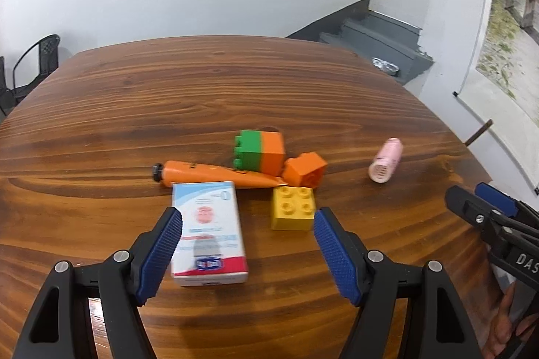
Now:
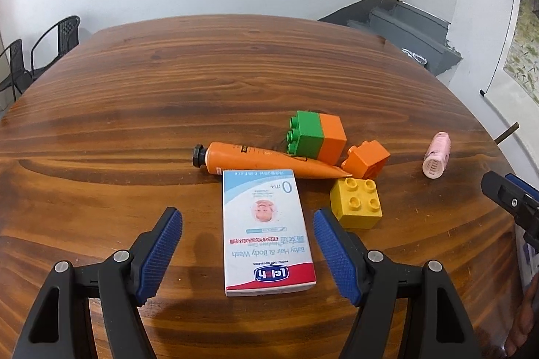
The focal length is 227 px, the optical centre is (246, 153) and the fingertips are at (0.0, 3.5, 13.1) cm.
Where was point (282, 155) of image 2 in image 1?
[225, 169]
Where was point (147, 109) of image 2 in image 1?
[118, 132]
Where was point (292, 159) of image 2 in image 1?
[233, 173]
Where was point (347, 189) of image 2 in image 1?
[282, 196]
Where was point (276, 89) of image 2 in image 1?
[232, 109]
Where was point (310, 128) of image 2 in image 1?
[252, 145]
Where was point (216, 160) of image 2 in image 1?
[170, 176]
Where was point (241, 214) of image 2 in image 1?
[185, 217]
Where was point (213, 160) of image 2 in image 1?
[167, 176]
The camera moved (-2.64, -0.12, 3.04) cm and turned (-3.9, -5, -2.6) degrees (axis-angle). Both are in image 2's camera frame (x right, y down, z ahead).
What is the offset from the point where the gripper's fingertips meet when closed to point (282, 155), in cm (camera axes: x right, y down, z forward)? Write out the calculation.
Match in image 1: (225, 169)
Lens distortion: small
Without the rotation = (225, 169) rotated by (3.9, 5, 2.6) degrees = (245, 153)
Disparity in x = 245 − 282 = -37 px
Pixels from centre = 245 − 246 = -1 px
Depth = (focal length × move right − pixels from centre × move ahead) ÷ disparity = (227 × (-2.64) − (-1) × 3.04) ÷ (-37) = (-599.28 − (-3.04)) ÷ (-37) = -596.24 ÷ (-37) = 16.1 cm
Right of the camera = (x − centre x) × depth ÷ focal length = (282 − 246) × 16.1 ÷ 227 = 2.6 cm
Down from the camera = (y − centre y) × depth ÷ focal length = (155 − 153) × 16.1 ÷ 227 = 0.1 cm
Offset = (right, down, depth) − fingertips = (2.6, 0.1, 16.1) − (0.0, 3.5, 13.1) = (2.6, -3.4, 3.0) cm
Between the fingers? no
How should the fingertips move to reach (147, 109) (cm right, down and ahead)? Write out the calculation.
Match in image 1: (118, 132)
Lens distortion: too large to triangulate
Estimated depth ≈ 22.8 cm
Right of the camera ≈ -10.8 cm
Down from the camera ≈ -4.8 cm
Offset = (right, down, depth) − fingertips = (-10.8, -4.8, 22.8) − (0.0, 3.5, 13.1) = (-10.8, -8.3, 9.7) cm
Between the fingers? no
